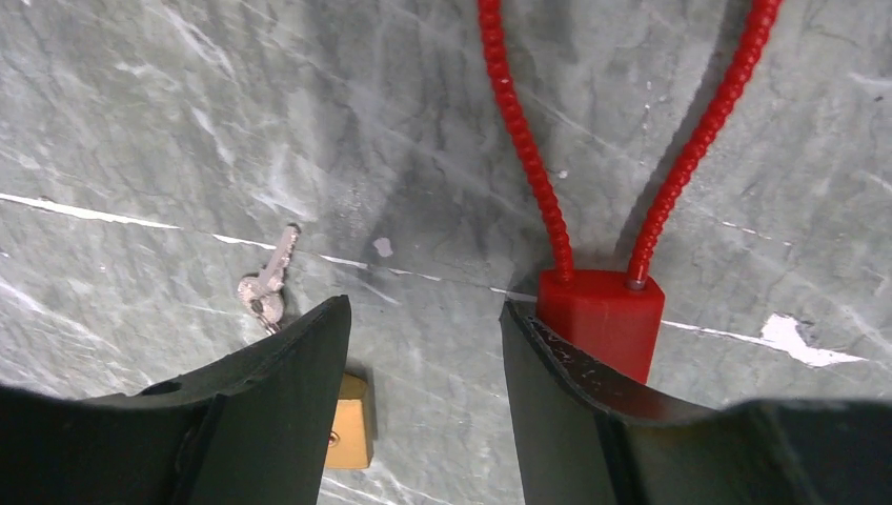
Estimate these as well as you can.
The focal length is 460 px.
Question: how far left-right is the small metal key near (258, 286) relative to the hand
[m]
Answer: I'd say 0.062 m to the left.

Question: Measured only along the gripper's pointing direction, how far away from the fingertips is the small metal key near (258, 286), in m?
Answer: 0.014 m or so.

